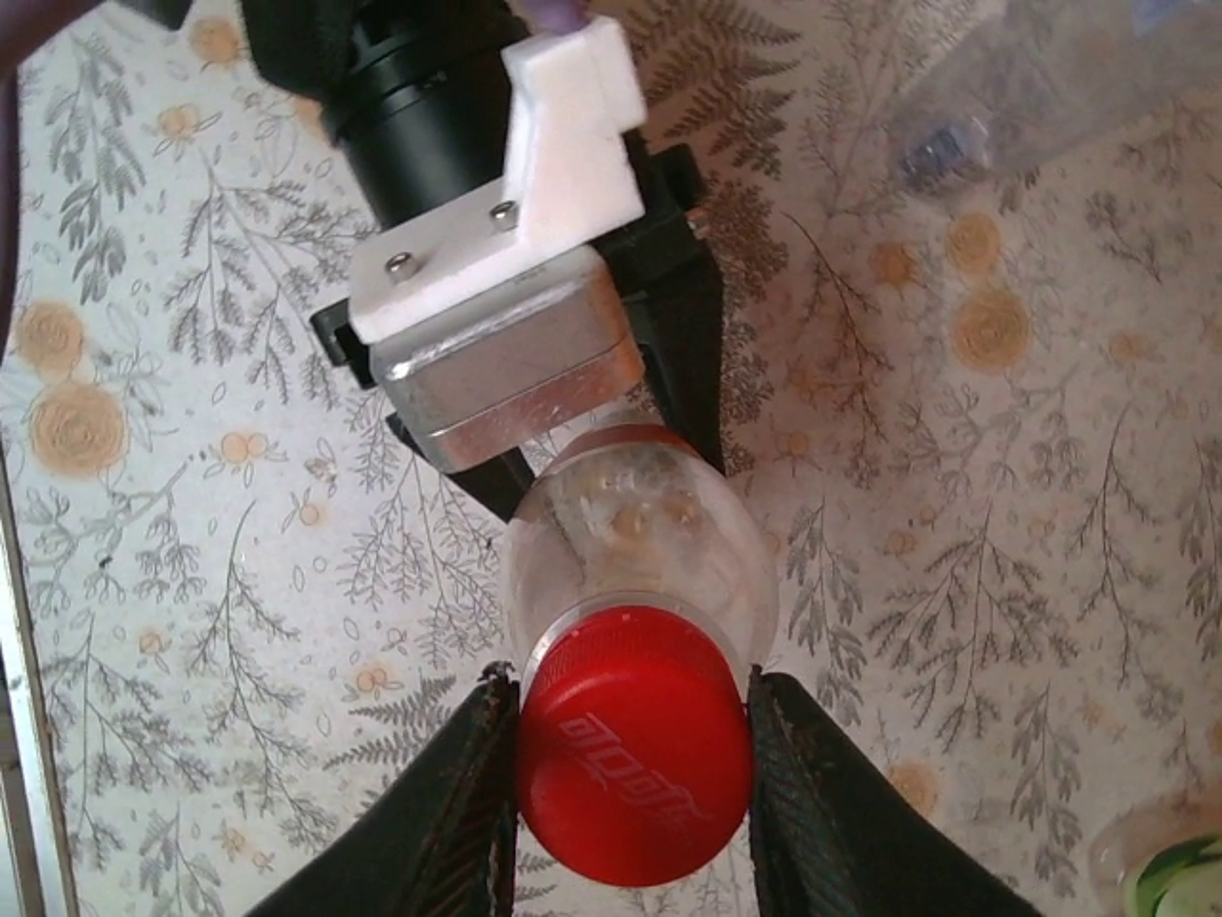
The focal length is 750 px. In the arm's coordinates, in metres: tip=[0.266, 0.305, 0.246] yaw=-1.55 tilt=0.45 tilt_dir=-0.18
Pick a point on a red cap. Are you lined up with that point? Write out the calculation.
Red cap: at (629, 767)
Spot straight below the gripper: (629, 714)
Offset right in the picture ≈ -0.001 m
Offset up in the picture ≈ -0.001 m
Picture right, in the arm's axes = (cos(yaw), sin(yaw)) = (cos(-1.55), sin(-1.55)) = (0.021, -1.000)
Picture up, in the arm's axes = (-sin(yaw), cos(yaw)) = (1.000, 0.021)
Move = offset right * picture right + offset up * picture up = -0.001 * (0.021, -1.000) + (-0.001) * (1.000, 0.021) = (-0.001, 0.001) m
Target = tip + move = (0.266, 0.305) + (-0.001, 0.001) = (0.265, 0.306) m
Distance to move = sqrt((-0.001)^2 + 0.001^2) = 0.001 m
Lined up (within 0.02 m)? 0.001 < 0.02, so yes
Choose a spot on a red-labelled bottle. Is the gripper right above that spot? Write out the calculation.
Red-labelled bottle: at (638, 553)
Spot straight below the gripper: (629, 714)
Offset right in the picture ≈ 0.004 m
Offset up in the picture ≈ 0.018 m
Picture right, in the arm's axes = (cos(yaw), sin(yaw)) = (cos(-1.55), sin(-1.55)) = (0.021, -1.000)
Picture up, in the arm's axes = (-sin(yaw), cos(yaw)) = (1.000, 0.021)
Move = offset right * picture right + offset up * picture up = 0.004 * (0.021, -1.000) + 0.018 * (1.000, 0.021) = (0.018, -0.004) m
Target = tip + move = (0.266, 0.305) + (0.018, -0.004) = (0.284, 0.301) m
Distance to move = sqrt(0.018^2 + (-0.004)^2) = 0.018 m
Lined up (within 0.02 m)? 0.018 < 0.02, so yes
